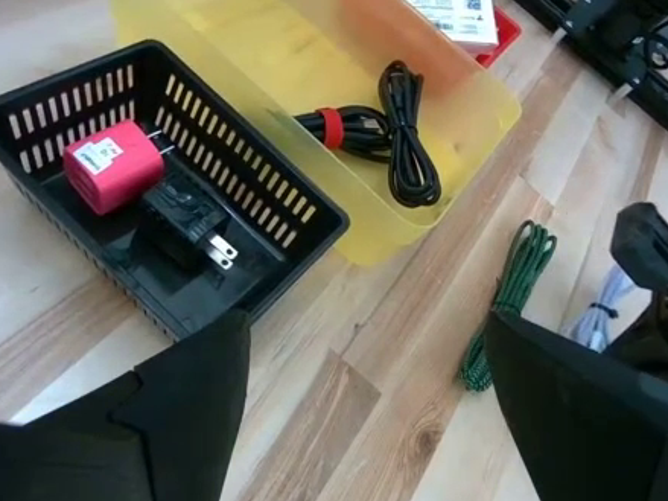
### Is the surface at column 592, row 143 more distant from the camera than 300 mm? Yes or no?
yes

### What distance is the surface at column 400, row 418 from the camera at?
286 mm

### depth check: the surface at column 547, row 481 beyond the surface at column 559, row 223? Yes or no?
no

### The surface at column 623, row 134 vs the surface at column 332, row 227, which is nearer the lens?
the surface at column 332, row 227

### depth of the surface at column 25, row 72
293 mm

